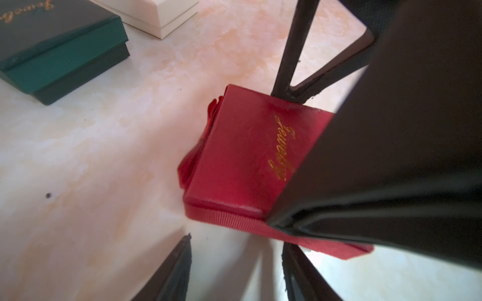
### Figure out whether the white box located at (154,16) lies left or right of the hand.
left

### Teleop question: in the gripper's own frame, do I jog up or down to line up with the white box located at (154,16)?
up

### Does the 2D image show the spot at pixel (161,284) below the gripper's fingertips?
yes

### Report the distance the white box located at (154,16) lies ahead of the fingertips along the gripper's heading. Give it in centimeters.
~14.5 centimeters

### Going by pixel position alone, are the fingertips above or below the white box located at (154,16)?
below

